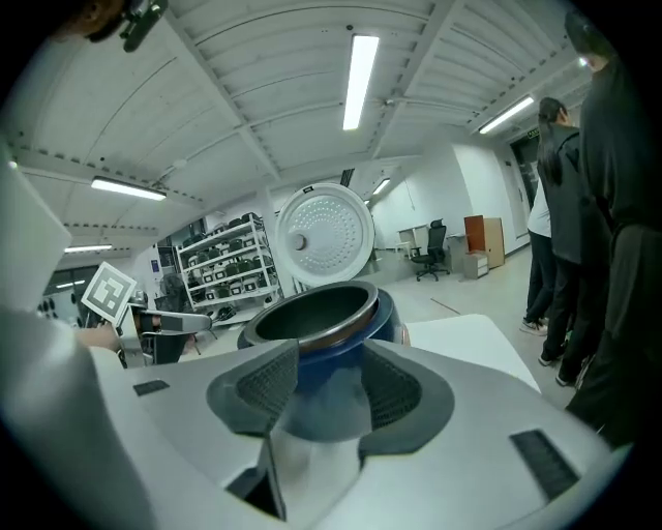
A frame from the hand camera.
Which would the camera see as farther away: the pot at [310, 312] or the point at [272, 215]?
point at [272, 215]
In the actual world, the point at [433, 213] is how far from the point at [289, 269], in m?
3.78
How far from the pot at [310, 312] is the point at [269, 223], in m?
3.10
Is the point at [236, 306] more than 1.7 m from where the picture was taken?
yes
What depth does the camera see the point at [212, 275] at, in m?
2.78
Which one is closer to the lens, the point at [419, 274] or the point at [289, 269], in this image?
point at [289, 269]
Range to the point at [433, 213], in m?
3.05
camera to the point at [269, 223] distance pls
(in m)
3.00
